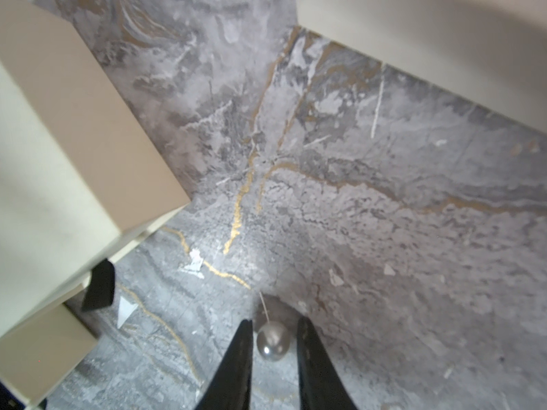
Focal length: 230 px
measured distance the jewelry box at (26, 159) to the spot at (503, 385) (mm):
175
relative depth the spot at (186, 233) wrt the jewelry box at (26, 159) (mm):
35
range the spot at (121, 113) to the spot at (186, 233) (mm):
50
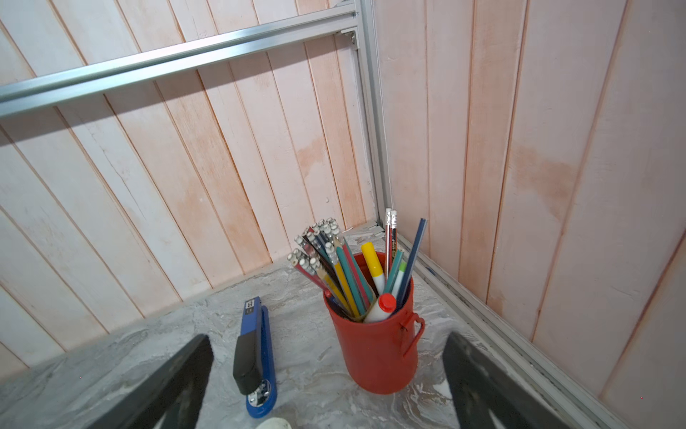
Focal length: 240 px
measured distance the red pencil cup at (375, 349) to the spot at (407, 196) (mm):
311
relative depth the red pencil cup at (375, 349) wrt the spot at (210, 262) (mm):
-269
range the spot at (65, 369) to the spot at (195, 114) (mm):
466
